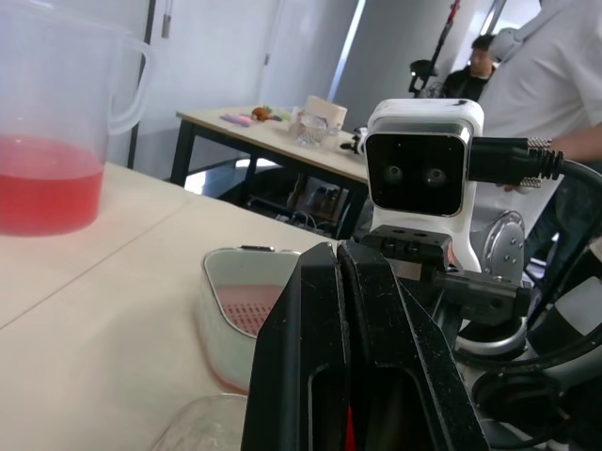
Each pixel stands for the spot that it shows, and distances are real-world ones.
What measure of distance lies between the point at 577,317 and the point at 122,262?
0.482 metres

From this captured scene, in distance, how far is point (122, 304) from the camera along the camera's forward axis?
40.1 cm

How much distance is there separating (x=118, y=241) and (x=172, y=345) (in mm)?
215

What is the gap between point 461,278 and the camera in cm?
15.0

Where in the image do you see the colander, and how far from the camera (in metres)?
(258, 310), 0.411 metres

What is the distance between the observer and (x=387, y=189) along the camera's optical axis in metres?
0.170

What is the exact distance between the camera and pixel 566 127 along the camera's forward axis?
952 millimetres

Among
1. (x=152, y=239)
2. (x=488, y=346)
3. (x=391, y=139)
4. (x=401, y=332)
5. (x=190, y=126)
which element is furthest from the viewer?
(x=190, y=126)

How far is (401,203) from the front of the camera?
0.172 meters

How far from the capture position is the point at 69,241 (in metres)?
0.479

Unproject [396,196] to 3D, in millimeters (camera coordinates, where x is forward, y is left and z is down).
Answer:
(171, -44, -15)

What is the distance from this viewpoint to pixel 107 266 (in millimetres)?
457

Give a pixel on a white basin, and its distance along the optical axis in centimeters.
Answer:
[213, 298], 33.2 centimeters

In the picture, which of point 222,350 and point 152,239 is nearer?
point 222,350

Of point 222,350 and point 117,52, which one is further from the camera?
point 117,52

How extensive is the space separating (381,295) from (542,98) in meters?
1.128

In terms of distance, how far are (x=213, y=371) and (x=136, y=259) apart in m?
0.213

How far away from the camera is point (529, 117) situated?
966 mm

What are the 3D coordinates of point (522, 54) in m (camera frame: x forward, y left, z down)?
(0.965, -0.585, -0.463)
